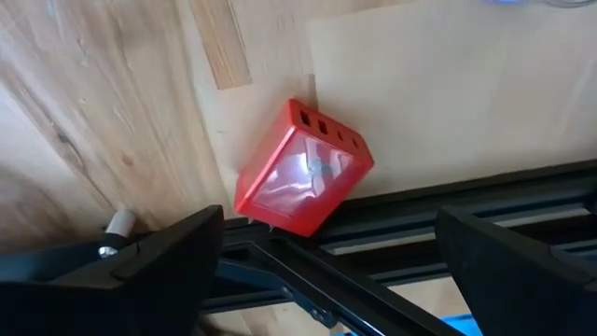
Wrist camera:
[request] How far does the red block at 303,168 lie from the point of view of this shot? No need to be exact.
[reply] approximately 13 cm
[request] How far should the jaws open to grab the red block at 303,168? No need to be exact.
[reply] approximately 5 cm
